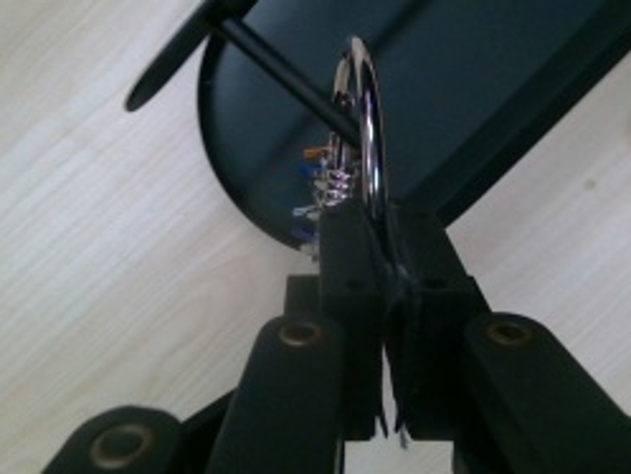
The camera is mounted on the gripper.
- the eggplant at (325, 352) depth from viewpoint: not found
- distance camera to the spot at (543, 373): 0.064m
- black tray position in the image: (548, 21)
